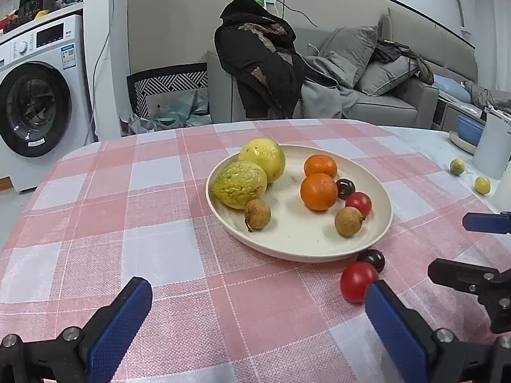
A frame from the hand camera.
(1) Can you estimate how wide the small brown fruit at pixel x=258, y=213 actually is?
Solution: 1.0 inches
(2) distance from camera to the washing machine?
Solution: 35.6 inches
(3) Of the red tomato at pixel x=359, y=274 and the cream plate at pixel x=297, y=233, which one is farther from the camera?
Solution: the cream plate
